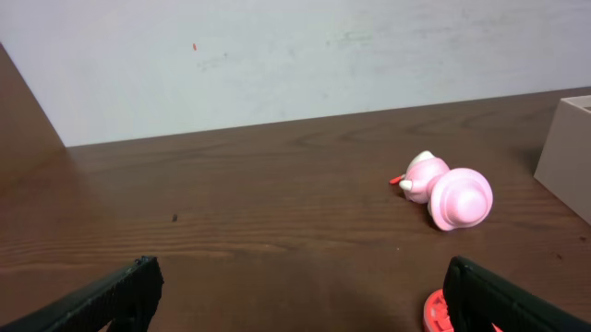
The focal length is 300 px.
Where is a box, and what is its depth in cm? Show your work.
Position in the image: (563, 171)
Edge pixels: (562, 99), (562, 200)
Size in pixels = 200 - 99 = 101 px
True size ≈ 11.1 cm
Distance = focal length · true size / size in pixels = 300 · 11.1 / 101 = 33.0 cm
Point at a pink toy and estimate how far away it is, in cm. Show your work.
Position in the image: (456, 192)
Edge pixels: (414, 158), (482, 221)
Size in pixels = √((482 - 414)² + (221 - 158)²) = 93 px
True size ≈ 9.6 cm
Distance = focal length · true size / size in pixels = 300 · 9.6 / 93 = 31.0 cm
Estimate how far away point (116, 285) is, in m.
0.07
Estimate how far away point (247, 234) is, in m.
0.36
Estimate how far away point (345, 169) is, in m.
0.44
